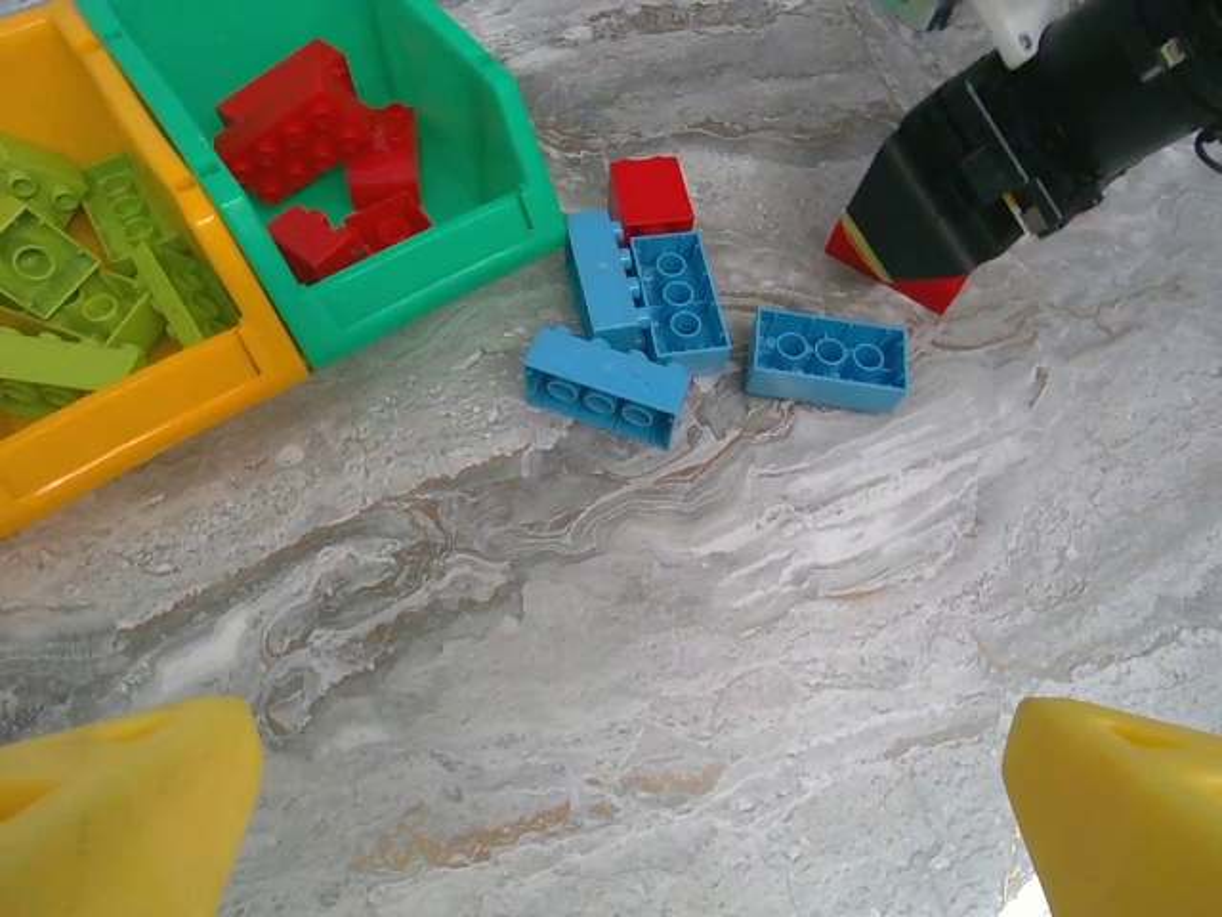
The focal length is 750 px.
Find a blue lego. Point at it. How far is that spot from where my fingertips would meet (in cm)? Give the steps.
Where the fingertips would meet: at (630, 741), depth ≈ 9.3 cm
Blue lego: at (583, 381), depth ≈ 28.8 cm
Ahead = object depth - fingertip depth = 28.8 - 9.3 = 19.5 cm
Right of the fingertips ≈ -1.6 cm
Down from the fingertips ≈ -6.5 cm
Distance = √(ahead² + right² + down²) = √(19.5² + (-1.6)² + (-6.5)²) = 20.6 cm
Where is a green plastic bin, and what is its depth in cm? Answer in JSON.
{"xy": [184, 52], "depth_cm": 32.8}
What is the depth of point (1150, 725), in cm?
8.1
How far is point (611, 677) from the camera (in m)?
0.271
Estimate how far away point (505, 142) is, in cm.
30.4
